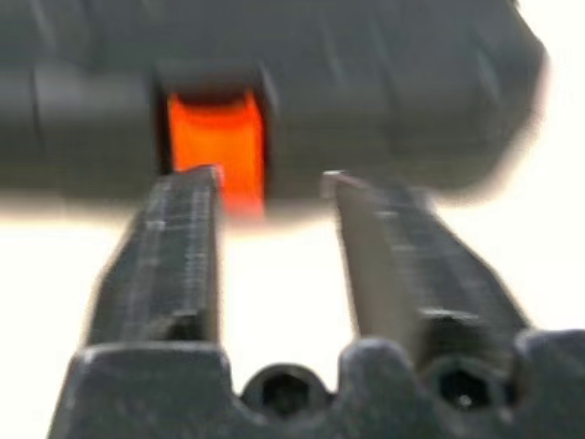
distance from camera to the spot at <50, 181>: 0.19 meters
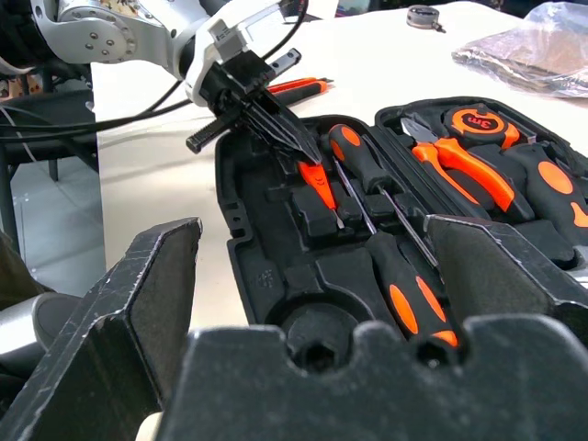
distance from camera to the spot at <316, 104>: 0.43 meters
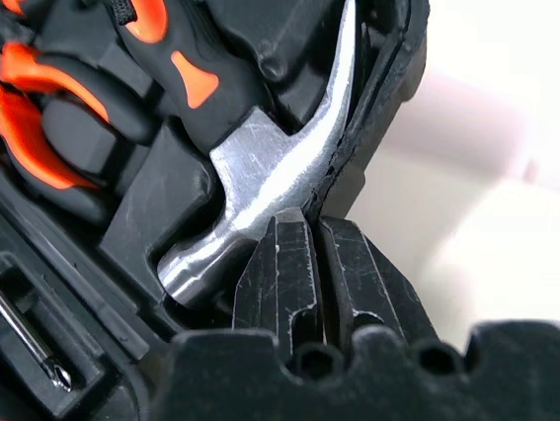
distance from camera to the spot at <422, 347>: 0.06 meters
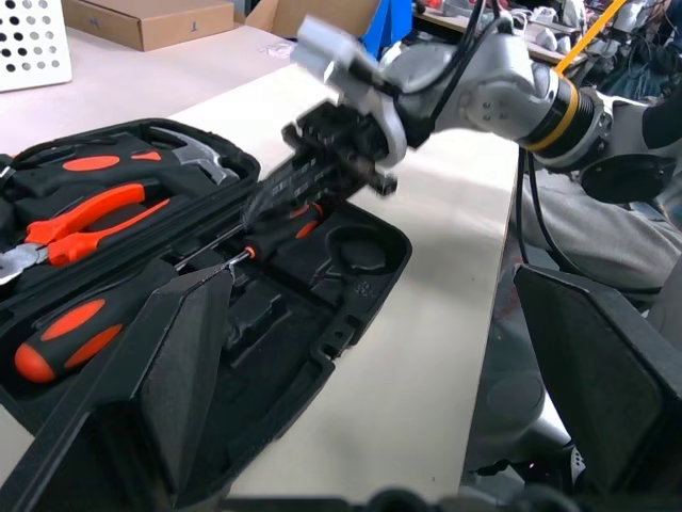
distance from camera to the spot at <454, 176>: 0.48 meters
